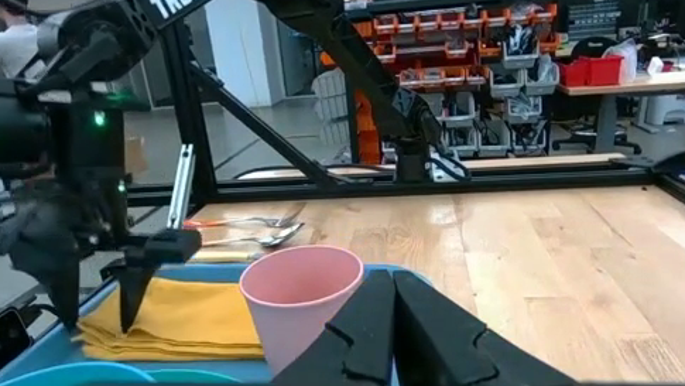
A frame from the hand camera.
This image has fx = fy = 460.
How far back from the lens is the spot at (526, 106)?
approx. 224.8 centimeters
